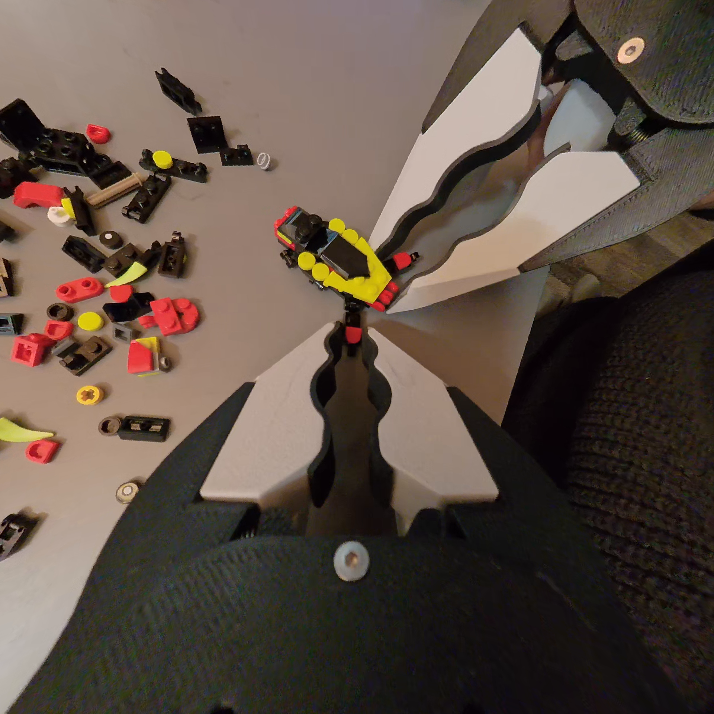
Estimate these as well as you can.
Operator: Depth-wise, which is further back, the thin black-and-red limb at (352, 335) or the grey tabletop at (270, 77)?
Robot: the grey tabletop
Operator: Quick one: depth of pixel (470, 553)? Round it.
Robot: about 5 centimetres
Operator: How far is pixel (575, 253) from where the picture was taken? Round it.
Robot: about 11 centimetres
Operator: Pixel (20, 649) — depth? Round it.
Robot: about 10 centimetres
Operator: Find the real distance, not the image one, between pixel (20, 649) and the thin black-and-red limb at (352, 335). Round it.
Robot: about 16 centimetres
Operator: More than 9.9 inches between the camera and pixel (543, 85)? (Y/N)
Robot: N
